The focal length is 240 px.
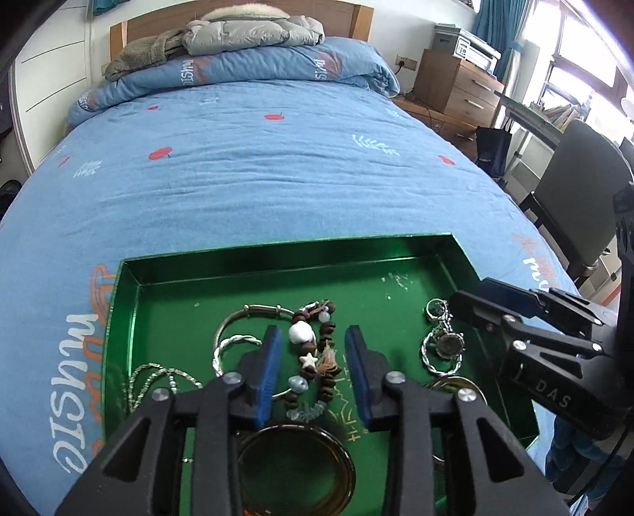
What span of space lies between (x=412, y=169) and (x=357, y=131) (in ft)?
0.524

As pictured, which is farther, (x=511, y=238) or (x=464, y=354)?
(x=511, y=238)

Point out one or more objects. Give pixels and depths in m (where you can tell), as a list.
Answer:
- dark chair [571,190]
- green tray [277,254]: 0.184 m
- white bead [301,333]: 0.151 m
- wooden dresser [455,87]: 0.982 m
- thin chain [148,382]
- blue bedspread [258,167]: 0.306 m

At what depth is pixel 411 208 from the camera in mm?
295

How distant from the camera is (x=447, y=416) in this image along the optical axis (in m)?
0.061

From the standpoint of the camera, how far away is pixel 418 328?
185mm

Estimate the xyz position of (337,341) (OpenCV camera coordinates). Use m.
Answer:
(0.017, 0.054, 0.170)

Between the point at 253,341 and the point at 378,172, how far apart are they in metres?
0.307

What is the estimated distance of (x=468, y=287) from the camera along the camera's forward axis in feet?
0.653

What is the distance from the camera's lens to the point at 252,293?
18.3cm

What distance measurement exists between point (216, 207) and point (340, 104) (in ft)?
1.850

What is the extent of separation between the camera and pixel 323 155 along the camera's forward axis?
0.353 meters

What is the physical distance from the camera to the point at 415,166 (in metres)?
0.389

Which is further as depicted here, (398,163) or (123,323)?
(398,163)

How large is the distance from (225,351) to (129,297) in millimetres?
90

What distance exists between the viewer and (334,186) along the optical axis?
0.986 feet

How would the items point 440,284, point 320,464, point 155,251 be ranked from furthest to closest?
point 440,284 > point 155,251 > point 320,464

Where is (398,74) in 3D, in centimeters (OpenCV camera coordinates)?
(59.0, -135.2, 122.7)
